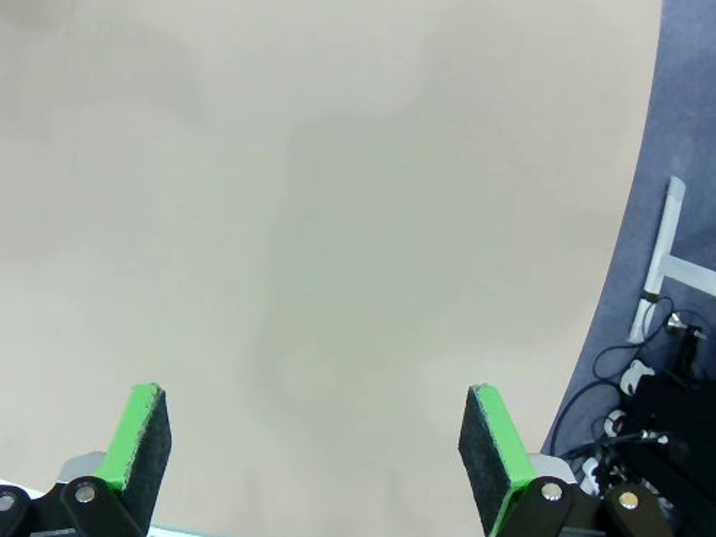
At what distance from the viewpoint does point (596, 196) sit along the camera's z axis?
1.121 ft

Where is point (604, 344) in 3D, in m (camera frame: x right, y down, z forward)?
(0.749, 0.229, 1.456)

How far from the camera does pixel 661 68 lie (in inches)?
50.65

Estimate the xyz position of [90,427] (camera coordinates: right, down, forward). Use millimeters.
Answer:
(-179, 108, 311)

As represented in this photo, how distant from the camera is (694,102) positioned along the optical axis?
1.336 metres

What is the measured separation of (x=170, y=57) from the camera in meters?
0.271

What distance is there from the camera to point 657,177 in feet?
4.466

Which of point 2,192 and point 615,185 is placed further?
point 615,185

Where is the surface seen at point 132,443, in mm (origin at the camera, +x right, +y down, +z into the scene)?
(-46, 36, 97)

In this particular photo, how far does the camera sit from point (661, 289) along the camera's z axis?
1.436 metres

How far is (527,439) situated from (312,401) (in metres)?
0.172

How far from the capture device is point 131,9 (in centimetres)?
26.0

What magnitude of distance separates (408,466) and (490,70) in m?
0.277

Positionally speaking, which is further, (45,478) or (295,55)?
(45,478)

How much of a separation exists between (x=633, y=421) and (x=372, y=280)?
1.415 m

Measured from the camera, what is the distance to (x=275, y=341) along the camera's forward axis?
321 millimetres

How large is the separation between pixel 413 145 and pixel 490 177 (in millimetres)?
55

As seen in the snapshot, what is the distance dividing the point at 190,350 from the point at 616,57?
353 millimetres

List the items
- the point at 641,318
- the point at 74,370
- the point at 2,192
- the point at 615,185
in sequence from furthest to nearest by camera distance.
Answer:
the point at 641,318 > the point at 615,185 > the point at 74,370 > the point at 2,192

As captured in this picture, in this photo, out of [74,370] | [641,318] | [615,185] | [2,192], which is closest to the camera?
[2,192]

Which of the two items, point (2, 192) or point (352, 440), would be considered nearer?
point (2, 192)

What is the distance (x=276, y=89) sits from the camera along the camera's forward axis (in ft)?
0.943

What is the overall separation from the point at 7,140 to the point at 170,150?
0.106 metres
